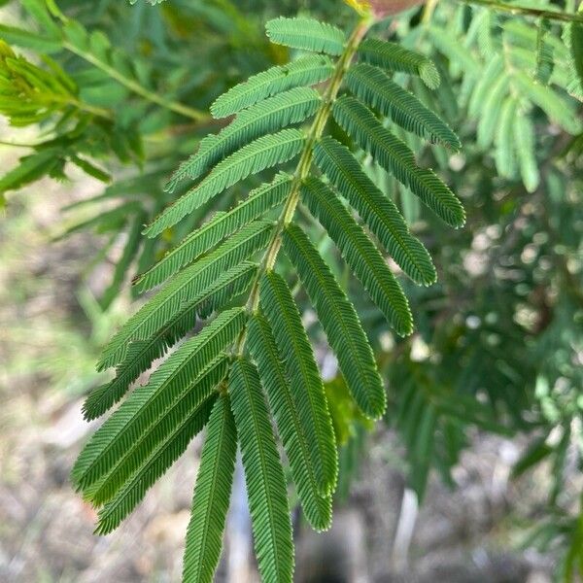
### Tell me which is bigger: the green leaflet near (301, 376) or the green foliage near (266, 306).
The green foliage

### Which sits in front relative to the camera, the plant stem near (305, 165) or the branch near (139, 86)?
The plant stem

